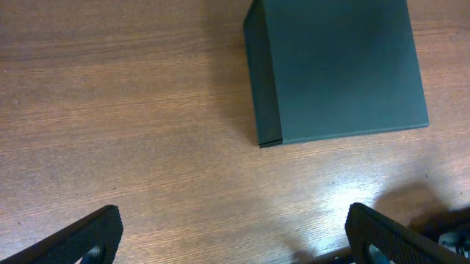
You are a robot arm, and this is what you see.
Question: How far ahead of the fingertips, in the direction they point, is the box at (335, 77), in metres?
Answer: about 0.204 metres

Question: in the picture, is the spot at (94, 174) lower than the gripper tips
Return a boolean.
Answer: false

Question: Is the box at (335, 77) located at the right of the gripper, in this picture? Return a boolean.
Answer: true

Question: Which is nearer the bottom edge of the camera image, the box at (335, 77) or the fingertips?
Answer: the fingertips

